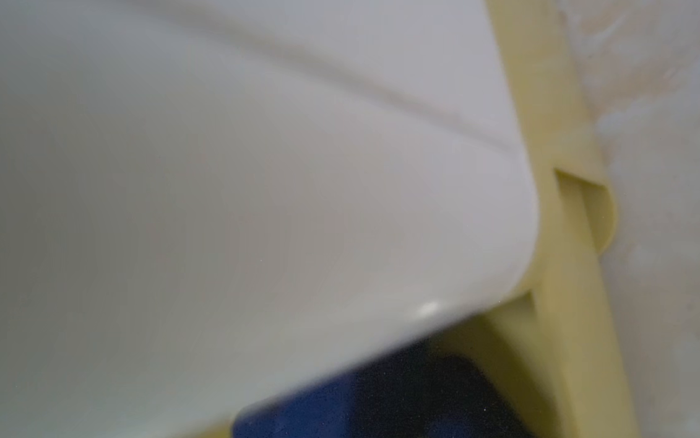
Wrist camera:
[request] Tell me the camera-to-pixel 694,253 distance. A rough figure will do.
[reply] 4 inches.
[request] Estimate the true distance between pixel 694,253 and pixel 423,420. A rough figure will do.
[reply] 3 inches.
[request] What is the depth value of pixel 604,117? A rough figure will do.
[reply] 4 inches.
